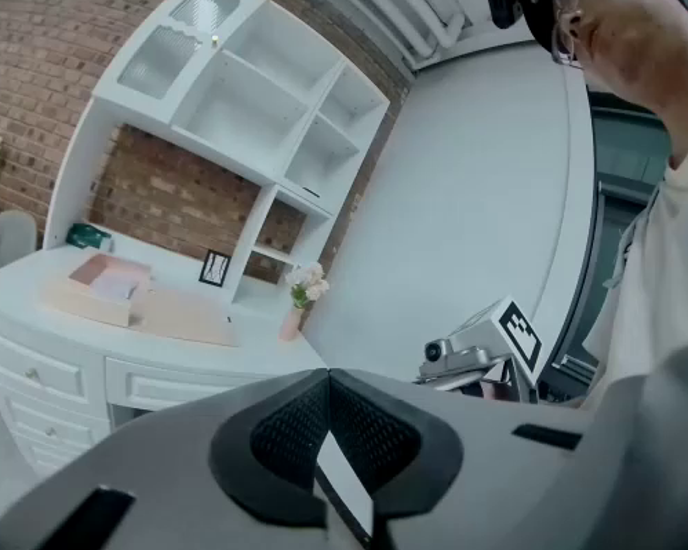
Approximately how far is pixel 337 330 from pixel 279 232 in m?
0.64

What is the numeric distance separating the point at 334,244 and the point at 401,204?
0.48 m

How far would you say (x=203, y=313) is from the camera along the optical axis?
58.6 centimetres

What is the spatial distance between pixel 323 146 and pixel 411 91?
3.303ft

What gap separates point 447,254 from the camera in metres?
0.86

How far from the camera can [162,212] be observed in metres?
0.70

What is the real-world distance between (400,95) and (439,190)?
931mm

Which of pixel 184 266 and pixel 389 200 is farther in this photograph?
pixel 389 200

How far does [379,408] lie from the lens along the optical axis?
7.1cm

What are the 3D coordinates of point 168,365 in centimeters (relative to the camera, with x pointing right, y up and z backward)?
(-36.3, -19.6, -33.3)

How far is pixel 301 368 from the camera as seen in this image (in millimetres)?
593

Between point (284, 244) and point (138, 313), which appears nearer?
point (138, 313)

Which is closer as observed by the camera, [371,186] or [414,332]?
[414,332]

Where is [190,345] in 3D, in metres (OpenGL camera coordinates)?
(-0.373, -0.177, -0.424)

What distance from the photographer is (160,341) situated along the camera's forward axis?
1.217 feet

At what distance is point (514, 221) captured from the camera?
2.246 feet

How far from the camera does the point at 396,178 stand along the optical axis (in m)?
1.15
